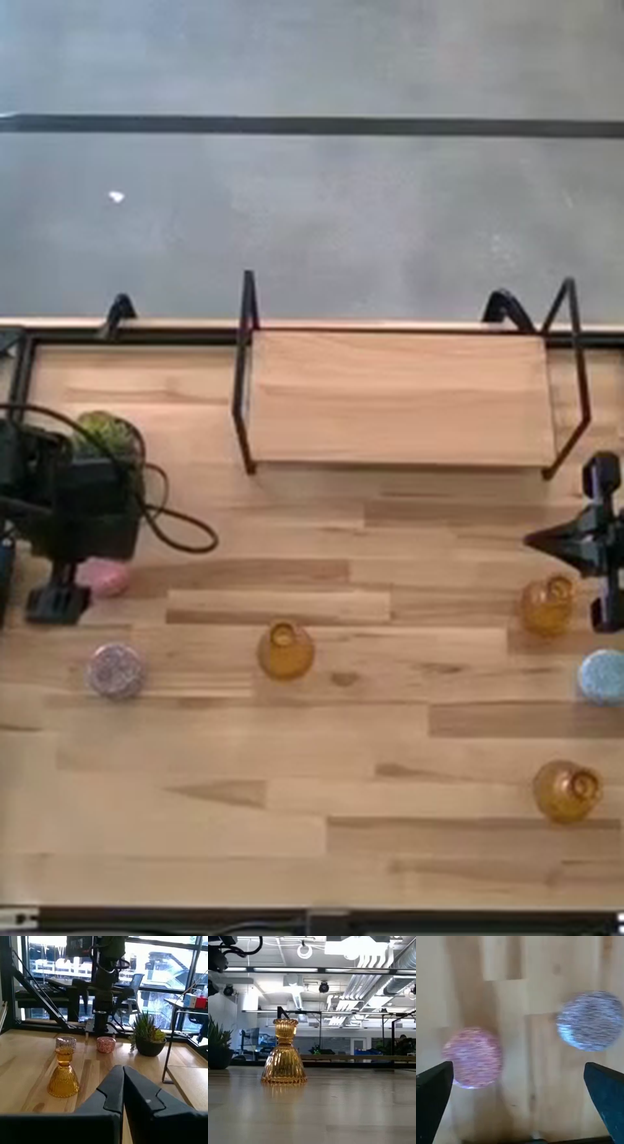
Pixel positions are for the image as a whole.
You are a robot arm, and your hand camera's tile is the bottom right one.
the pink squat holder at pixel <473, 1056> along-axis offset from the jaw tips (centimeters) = 7.2
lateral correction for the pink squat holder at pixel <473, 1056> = left
